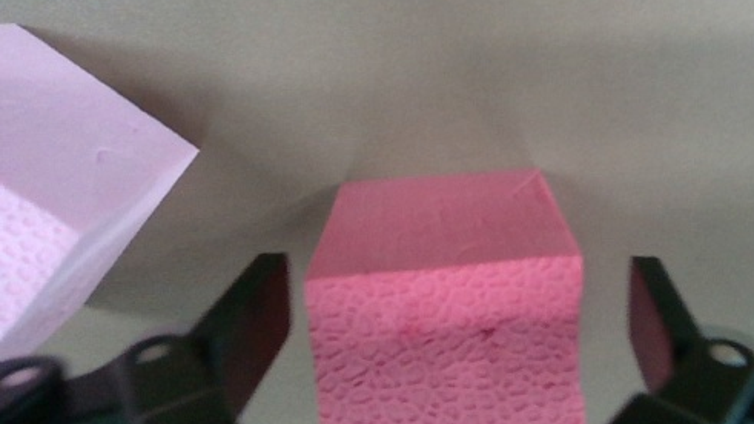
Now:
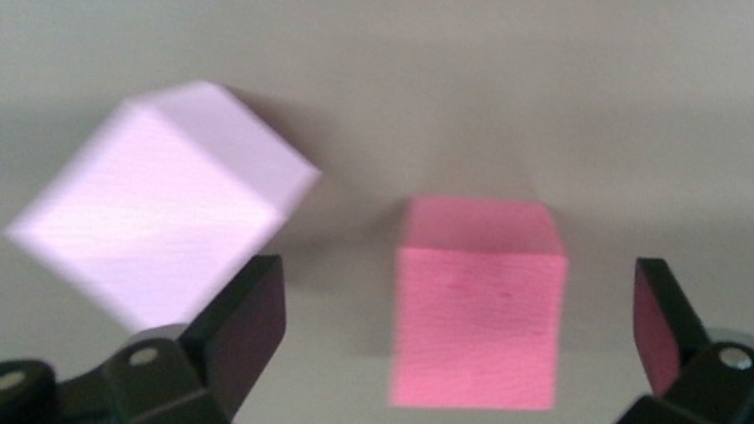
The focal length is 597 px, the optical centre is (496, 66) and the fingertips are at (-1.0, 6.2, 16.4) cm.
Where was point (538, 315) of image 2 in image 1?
[546, 357]
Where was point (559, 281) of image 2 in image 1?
[573, 297]
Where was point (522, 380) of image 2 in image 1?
out of view
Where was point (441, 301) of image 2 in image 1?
[383, 360]
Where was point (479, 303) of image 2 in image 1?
[448, 351]
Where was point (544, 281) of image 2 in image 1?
[550, 300]
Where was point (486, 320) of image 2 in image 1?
[463, 374]
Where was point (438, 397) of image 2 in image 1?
out of view
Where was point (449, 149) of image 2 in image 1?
[395, 102]
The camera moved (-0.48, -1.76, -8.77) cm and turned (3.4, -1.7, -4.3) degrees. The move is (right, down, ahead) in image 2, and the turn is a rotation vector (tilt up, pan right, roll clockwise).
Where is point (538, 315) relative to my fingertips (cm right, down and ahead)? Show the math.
In image 1: (546, 357)
Lens distortion: small
Without the rotation = (546, 357) rotated by (-3.4, 1.7, 4.3) degrees = (542, 407)
Parallax in y = 407 - 315 = 92 px
Pixels from centre = 407 - 66 = 341 px
Depth = (focal length * move down - pixels from centre * move ahead) / parallax = (597 * (-1.76) - 341 * (-8.77)) / 92 = (-1050.72 - (-2990.57)) / 92 = 1939.85 / 92 = 21.1 cm
Right of the camera = (x - centre x) * depth / focal length = (538 - 496) * 21.1 / 597 = 1.5 cm
Down from the camera = (y - centre y) * depth / focal length = (315 - 66) * 21.1 / 597 = 8.8 cm
From the fingertips = (right, down, depth) - fingertips = (1.5, 8.8, 21.1) - (-1.0, 6.2, 16.4) = (2.5, 2.6, 4.7) cm
Between the fingers? no
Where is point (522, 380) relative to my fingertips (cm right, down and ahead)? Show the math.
In image 1: out of view, so can't triangulate
Estimated depth ~ 20.9 cm
Right of the camera = (x - centre x) * depth / focal length = (522 - 496) * 20.9 / 597 = 0.9 cm
Down from the camera = (y - centre y) * depth / focal length = (380 - 66) * 20.9 / 597 = 11.0 cm
From the fingertips = (right, down, depth) - fingertips = (0.9, 11.0, 20.9) - (-1.0, 6.2, 16.4) = (1.9, 4.8, 4.5) cm
Between the fingers? no
